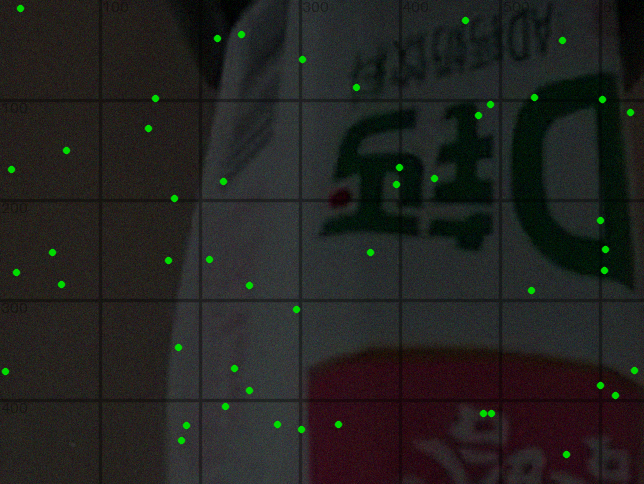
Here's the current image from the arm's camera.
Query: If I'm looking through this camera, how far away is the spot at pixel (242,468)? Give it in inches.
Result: 3.4 inches.
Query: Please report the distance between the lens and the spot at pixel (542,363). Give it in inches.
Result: 3.3 inches.
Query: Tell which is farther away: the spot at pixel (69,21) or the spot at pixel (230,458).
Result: The spot at pixel (69,21).
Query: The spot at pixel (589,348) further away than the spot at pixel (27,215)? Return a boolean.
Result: False
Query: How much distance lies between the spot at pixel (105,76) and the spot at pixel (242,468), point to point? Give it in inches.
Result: 7.4 inches.
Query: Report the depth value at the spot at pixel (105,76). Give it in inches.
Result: 10.1 inches.
